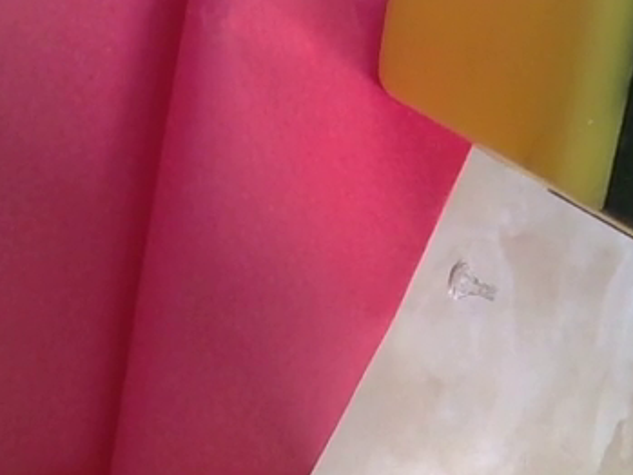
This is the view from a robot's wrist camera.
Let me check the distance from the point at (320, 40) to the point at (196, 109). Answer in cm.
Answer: 2.1cm.
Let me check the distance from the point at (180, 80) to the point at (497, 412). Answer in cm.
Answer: 9.4cm.
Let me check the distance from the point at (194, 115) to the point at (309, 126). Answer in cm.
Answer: 1.8cm.
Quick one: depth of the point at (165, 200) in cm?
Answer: 9.2cm.
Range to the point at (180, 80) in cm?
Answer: 9.3cm.
